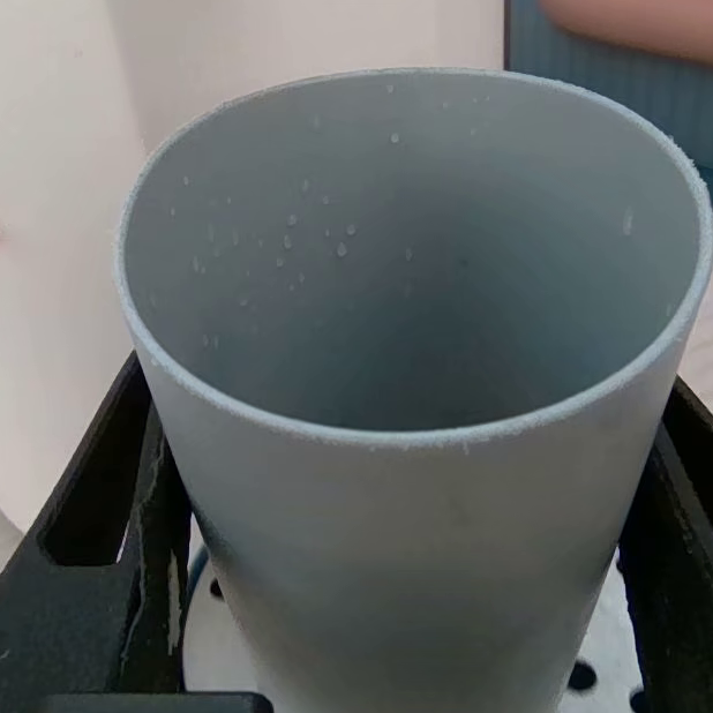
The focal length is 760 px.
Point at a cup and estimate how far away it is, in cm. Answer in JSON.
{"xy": [410, 408], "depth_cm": 15.0}
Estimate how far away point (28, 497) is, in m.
0.235
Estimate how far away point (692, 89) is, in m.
1.063
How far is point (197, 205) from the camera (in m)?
0.106
